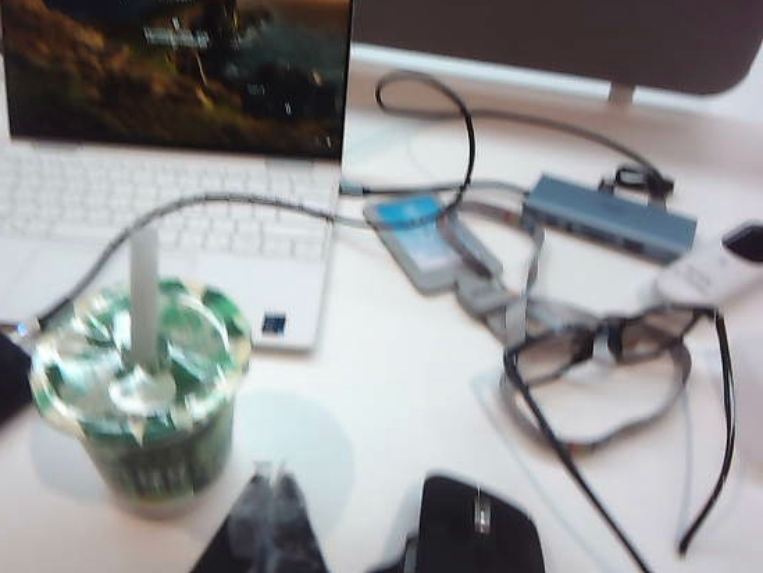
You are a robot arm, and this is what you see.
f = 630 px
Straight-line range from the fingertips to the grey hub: 0.440 meters.
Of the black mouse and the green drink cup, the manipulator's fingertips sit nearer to the green drink cup.
